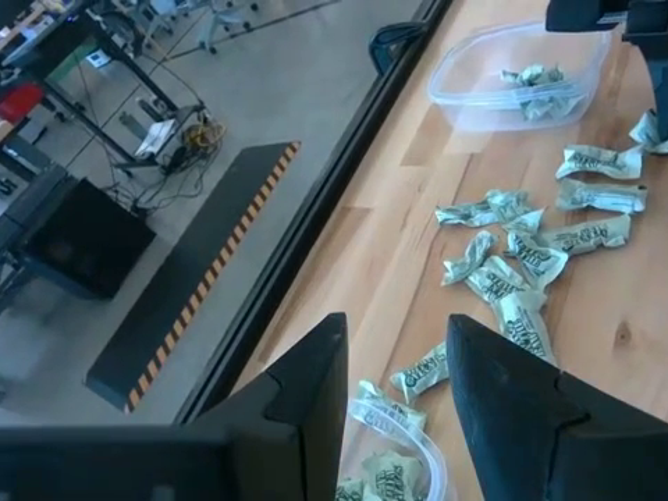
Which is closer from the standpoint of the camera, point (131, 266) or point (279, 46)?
point (131, 266)

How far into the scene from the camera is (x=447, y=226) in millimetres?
368

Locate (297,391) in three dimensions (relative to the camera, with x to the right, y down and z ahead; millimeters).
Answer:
(-5, 21, 68)

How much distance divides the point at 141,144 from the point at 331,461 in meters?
3.396

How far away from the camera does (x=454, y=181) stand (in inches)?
15.54

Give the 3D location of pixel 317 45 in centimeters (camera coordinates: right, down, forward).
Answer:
(-10.3, -137.9, 304.2)

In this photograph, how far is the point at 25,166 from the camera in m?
2.773

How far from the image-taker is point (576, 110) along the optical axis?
0.353m

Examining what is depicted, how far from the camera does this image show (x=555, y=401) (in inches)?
2.46

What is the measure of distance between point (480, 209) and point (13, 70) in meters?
3.572

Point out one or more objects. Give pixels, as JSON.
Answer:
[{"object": "clear container", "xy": [387, 446]}]

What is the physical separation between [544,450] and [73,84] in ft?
14.466

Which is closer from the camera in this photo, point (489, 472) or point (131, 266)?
point (489, 472)

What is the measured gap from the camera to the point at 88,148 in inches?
138.41

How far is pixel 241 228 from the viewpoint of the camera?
2.188m

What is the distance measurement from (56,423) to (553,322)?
2.377 meters

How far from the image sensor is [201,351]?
1862 millimetres
